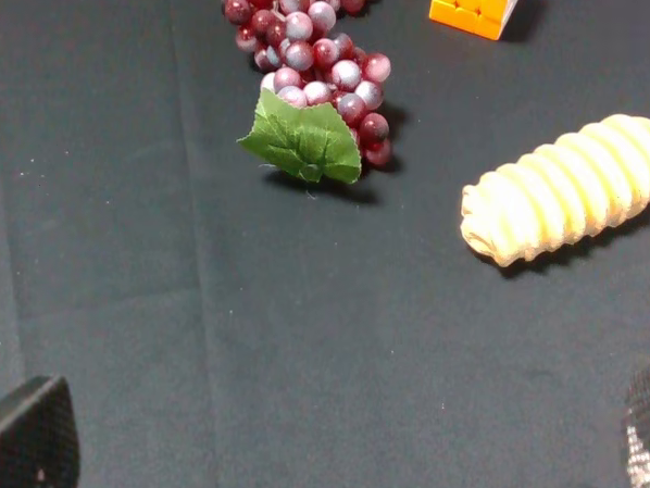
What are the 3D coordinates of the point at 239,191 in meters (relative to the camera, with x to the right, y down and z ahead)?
(-0.056, -0.034, 0.432)

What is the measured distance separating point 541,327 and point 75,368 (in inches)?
10.45

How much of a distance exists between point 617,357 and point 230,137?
279mm

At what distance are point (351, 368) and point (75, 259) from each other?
0.180 metres

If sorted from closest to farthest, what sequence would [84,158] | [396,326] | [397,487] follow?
[397,487], [396,326], [84,158]

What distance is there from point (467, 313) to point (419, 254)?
47 millimetres

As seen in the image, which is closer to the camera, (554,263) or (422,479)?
(422,479)

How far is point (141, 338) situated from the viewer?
376 mm

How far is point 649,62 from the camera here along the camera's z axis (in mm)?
506

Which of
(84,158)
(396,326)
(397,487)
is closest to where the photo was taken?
(397,487)

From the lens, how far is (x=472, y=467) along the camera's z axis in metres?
0.345

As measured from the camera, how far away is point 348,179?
0.414m

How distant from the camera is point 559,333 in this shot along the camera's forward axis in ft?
1.269

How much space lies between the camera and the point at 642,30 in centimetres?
52.4

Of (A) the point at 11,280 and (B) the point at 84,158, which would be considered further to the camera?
(B) the point at 84,158

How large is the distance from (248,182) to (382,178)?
3.51 inches

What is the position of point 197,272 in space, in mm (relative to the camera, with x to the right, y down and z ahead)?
(-78, 17, 400)

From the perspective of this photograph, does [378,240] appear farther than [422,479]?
Yes

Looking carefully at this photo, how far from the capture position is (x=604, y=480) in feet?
1.130

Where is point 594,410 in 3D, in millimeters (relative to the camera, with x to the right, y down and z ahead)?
(146, 90, 364)

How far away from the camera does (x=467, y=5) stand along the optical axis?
0.500 m

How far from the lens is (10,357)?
368 millimetres

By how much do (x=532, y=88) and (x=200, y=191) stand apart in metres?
0.252
